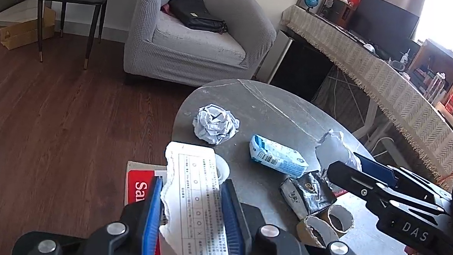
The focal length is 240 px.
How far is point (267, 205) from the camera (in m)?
0.244
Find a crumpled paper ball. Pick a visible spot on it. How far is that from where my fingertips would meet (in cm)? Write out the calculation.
Where the fingertips would meet: pixel (191, 186), depth ≈ 13.1 cm
Crumpled paper ball: pixel (216, 123), depth ≈ 27.5 cm
Forward = object depth − fingertip depth = 27.5 − 13.1 = 14.4 cm
Right of the fingertips ≈ 2.9 cm
Down from the fingertips ≈ -3.6 cm
Total distance = √(forward² + right² + down²) = √(14.4² + 2.9² + (-3.6)²) = 15.1 cm
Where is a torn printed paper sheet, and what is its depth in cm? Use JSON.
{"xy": [197, 209], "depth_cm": 11.0}
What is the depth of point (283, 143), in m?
0.351
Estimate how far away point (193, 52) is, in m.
1.086
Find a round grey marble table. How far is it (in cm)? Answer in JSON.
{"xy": [270, 100], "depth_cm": 44.8}
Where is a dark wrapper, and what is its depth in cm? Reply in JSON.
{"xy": [309, 195], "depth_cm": 24.2}
